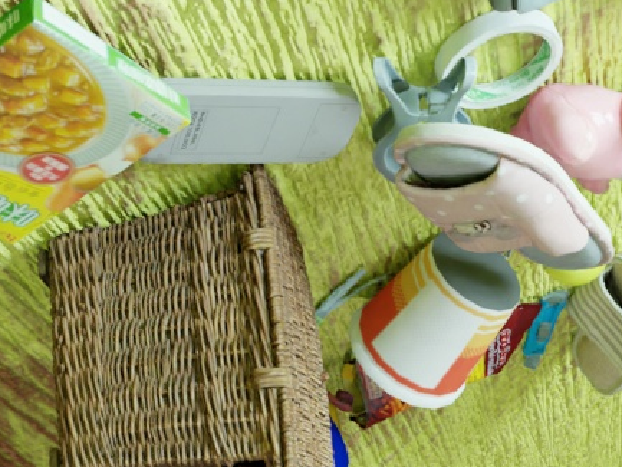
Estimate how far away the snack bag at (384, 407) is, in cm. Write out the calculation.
Opposite edges: (330, 396), (526, 338)
Actual span ≈ 21.5 cm
Span in the image = √((526 - 330)² + (396 - 338)²) = 204 px
Focal length ≈ 1320 px
Depth = focal length × actual span / span in the image = 1320 × 21.5 / 204 = 139.1 cm
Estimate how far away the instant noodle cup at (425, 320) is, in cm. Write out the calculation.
Opposite edges: (497, 254), (401, 402)
Actual span ≈ 15.9 cm
Span in the image = √((497 - 401)² + (402 - 254)²) = 176 px
Depth = focal length × actual span / span in the image = 1320 × 15.9 / 176 = 119.2 cm
